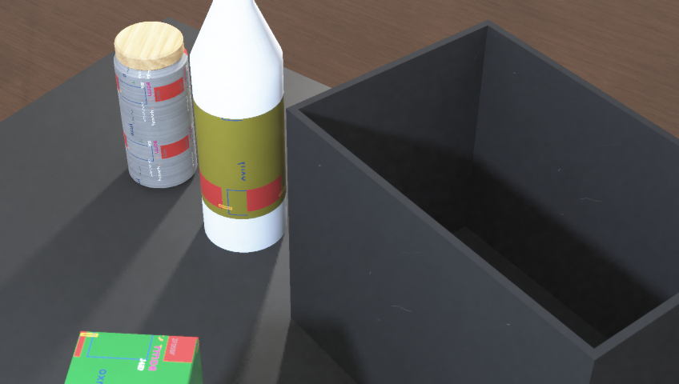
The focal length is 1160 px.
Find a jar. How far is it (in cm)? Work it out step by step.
Position in the image: (155, 104)
Opposite edges: (147, 21), (162, 188)
Size in the image = sqrt((162 - 147)^2 + (188 - 21)^2) = 168 px
Actual size: about 15.9 cm
Depth = focal length * actual size / size in the image = 1160 * 15.9 / 168 = 109.8 cm
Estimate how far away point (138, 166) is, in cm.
108.5
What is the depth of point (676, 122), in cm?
246.6
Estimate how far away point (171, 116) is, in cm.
104.7
